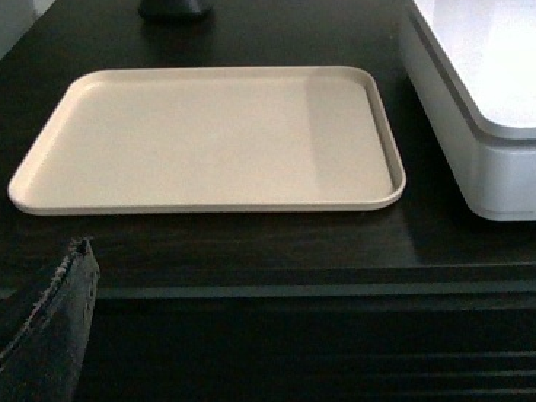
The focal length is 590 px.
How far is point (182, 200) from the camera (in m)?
0.441
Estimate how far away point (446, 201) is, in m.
0.432
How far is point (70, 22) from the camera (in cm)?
76.0
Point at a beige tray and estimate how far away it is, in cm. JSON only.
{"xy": [225, 139], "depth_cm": 51.1}
